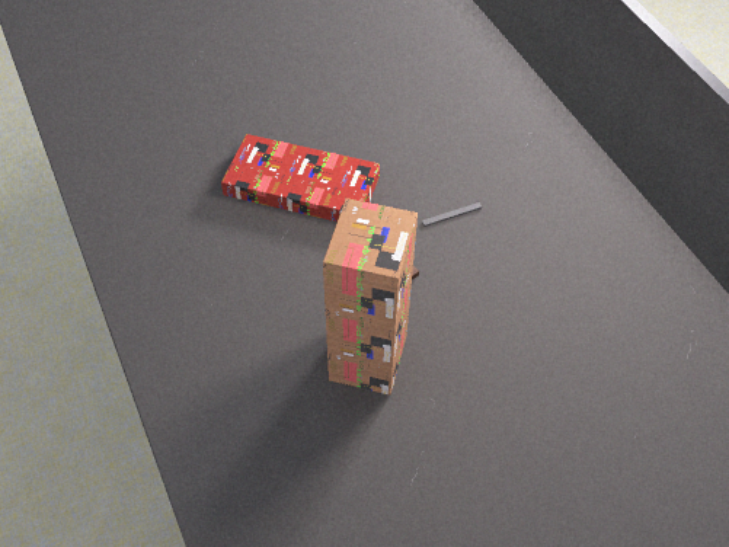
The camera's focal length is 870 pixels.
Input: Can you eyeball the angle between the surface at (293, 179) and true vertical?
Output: roughly 90°
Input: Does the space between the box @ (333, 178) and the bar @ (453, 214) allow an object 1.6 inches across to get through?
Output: yes
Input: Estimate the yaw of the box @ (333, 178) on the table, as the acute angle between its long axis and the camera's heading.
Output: roughly 74°
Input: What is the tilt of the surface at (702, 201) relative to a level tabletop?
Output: roughly 90°
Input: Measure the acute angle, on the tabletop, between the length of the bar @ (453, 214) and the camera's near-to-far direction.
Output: roughly 67°
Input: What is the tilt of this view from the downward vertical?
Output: roughly 35°
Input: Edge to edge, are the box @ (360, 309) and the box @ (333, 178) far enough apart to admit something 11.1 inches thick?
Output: no
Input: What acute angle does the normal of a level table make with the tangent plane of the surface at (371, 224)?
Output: roughly 90°
